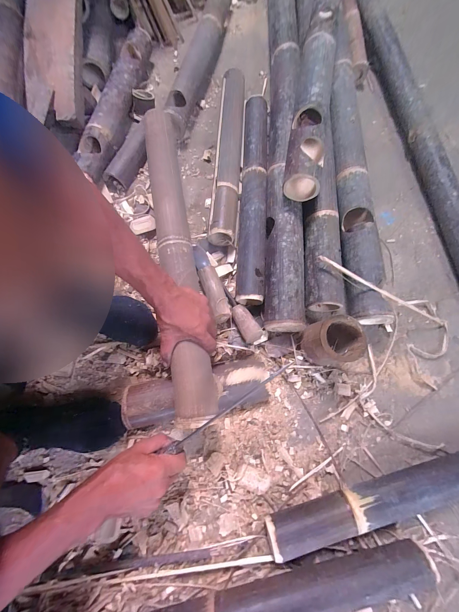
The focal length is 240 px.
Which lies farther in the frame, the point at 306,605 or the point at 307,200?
the point at 307,200

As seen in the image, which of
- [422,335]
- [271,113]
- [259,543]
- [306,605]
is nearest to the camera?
[306,605]

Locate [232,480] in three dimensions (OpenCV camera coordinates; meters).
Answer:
(0.006, 0.328, 0.459)

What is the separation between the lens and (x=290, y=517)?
420 mm

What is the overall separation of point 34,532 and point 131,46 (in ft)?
3.578

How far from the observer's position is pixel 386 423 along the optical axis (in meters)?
0.507

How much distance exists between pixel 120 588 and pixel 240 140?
932mm

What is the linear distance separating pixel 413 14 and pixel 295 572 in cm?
165.1

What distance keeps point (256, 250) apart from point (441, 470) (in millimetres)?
542

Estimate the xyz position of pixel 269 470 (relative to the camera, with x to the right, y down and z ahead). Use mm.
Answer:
(77, 319, 473)

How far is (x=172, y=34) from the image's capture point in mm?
779

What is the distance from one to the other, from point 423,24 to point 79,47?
3.838 feet

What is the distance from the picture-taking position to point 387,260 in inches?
23.90

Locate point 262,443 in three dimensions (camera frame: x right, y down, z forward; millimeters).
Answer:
(66, 274, 488)

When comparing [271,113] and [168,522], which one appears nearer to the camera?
[168,522]

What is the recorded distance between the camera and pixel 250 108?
2.198ft

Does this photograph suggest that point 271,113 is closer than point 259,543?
No

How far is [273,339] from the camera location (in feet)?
1.783

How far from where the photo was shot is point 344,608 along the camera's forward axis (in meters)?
0.374

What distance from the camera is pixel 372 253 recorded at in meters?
0.520

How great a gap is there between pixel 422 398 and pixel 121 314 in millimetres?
668

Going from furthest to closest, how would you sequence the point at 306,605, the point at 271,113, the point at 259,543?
the point at 271,113 → the point at 259,543 → the point at 306,605

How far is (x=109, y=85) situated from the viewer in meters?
0.629
